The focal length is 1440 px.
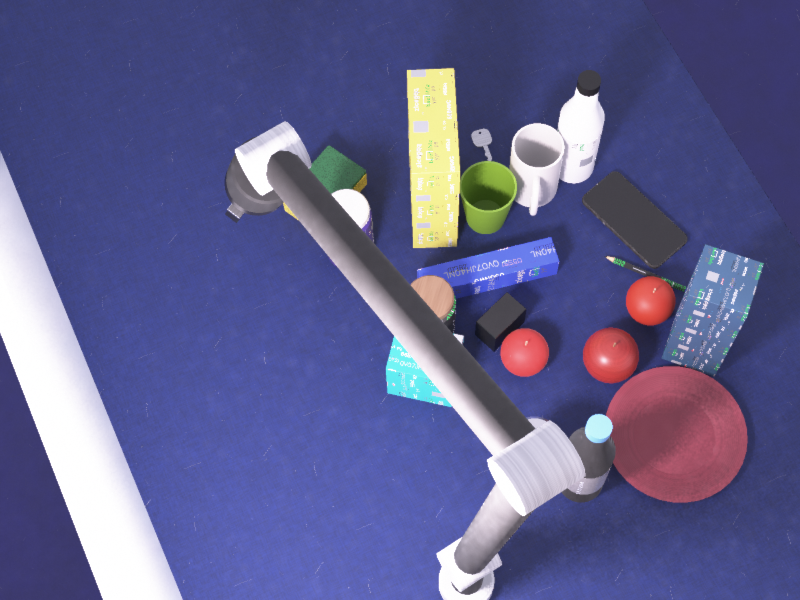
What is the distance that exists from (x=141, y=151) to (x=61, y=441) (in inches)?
34.09

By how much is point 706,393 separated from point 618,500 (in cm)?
18.9

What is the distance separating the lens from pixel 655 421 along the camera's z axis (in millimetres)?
1913

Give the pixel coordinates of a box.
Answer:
(497,268)

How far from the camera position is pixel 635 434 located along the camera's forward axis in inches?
75.04

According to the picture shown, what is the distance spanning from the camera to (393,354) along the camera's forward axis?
6.096 ft

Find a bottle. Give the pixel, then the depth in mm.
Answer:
[581, 129], 1921 mm

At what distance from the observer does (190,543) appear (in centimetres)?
186.4

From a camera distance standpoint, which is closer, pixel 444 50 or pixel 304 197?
pixel 304 197

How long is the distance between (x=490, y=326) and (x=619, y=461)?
0.245 metres

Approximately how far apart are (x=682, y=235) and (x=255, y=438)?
0.656 meters

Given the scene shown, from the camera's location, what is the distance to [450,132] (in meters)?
1.836

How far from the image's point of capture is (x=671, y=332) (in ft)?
6.233

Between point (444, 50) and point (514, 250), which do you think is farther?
point (444, 50)

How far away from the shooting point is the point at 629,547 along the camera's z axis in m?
1.852

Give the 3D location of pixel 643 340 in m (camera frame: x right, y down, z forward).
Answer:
(0.332, 0.055, 1.962)

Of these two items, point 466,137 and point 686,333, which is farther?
point 466,137

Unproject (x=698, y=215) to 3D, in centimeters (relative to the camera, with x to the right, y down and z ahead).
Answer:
(42.2, -11.9, 203.3)

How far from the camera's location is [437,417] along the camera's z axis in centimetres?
192.4
